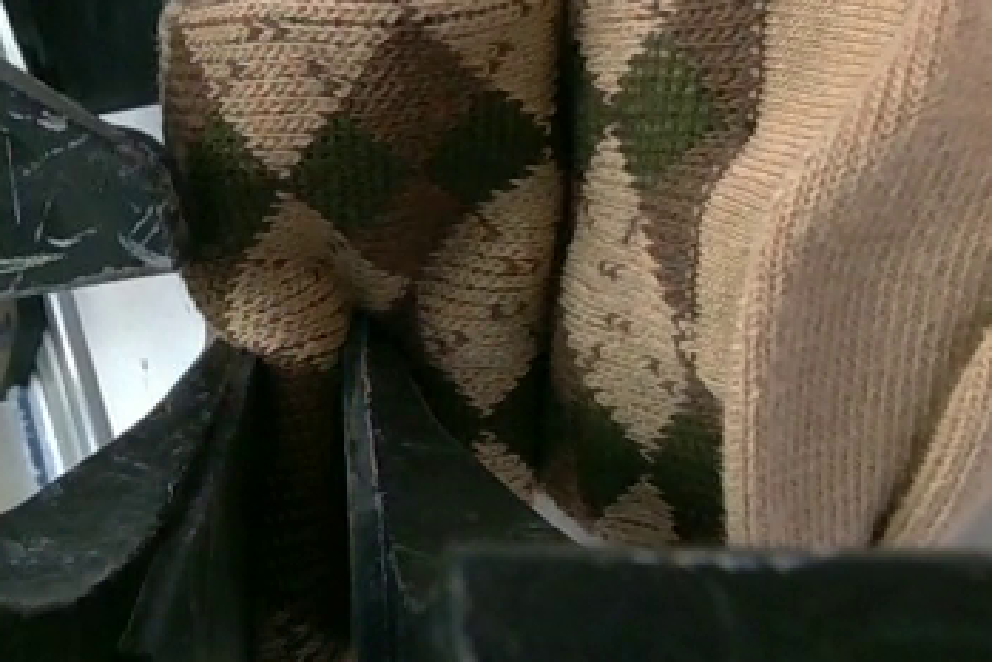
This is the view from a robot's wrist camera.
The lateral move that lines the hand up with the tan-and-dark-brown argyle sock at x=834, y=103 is 4 cm to the right.
